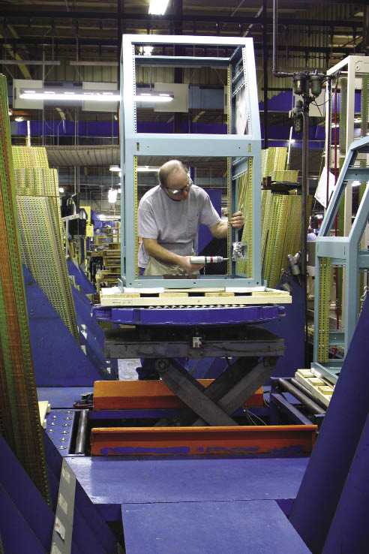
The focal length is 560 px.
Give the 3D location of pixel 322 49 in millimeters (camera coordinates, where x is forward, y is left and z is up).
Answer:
(15391, -3808, 6243)

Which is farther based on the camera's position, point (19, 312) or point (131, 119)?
point (131, 119)

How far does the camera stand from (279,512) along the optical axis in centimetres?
270

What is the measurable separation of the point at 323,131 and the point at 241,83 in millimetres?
13206

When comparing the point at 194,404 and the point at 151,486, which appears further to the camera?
the point at 194,404

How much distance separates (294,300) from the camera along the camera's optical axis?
5656mm

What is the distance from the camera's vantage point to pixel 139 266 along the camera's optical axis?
4836 mm

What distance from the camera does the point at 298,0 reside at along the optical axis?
1234cm

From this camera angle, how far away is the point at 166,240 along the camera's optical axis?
4543 mm

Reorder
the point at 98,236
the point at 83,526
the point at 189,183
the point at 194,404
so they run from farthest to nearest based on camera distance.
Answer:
the point at 98,236
the point at 189,183
the point at 194,404
the point at 83,526

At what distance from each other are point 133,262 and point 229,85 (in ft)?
5.95

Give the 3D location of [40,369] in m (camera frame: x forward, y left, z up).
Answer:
(5.30, 1.37, -0.88)

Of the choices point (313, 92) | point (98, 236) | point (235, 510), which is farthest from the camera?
point (98, 236)

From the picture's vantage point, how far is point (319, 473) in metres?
1.75

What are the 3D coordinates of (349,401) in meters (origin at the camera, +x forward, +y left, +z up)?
(1.63, -0.48, -0.36)

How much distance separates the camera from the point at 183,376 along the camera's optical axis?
3547 millimetres

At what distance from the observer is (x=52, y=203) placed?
579cm

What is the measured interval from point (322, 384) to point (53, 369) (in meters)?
2.53

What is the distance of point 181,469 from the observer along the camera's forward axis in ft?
10.7

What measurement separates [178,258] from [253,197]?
72 cm

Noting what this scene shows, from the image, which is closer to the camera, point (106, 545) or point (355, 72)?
point (106, 545)

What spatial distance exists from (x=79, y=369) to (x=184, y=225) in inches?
71.4

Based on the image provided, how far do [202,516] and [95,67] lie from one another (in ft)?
60.4
